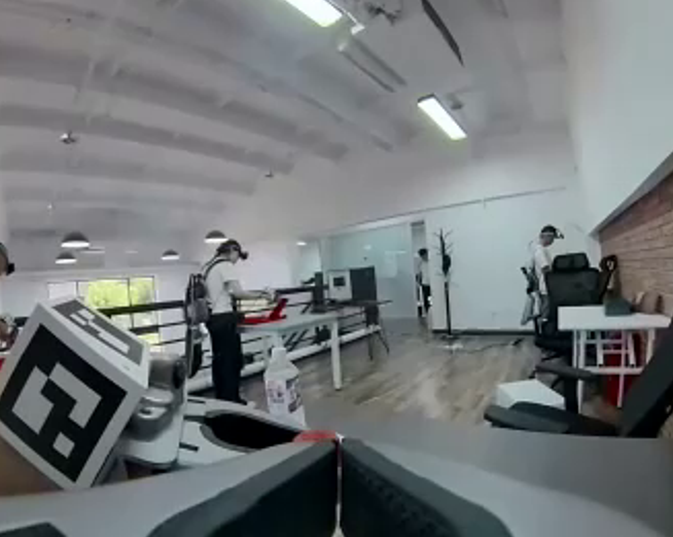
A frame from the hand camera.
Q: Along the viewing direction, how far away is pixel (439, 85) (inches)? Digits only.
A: 124.8
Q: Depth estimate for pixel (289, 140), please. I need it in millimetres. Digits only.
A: 4981
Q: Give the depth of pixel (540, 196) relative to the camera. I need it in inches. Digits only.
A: 159.8
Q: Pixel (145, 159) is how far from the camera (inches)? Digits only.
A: 188.5
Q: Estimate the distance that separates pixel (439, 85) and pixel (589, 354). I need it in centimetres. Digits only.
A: 311.1
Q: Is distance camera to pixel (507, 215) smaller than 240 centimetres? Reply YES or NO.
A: NO
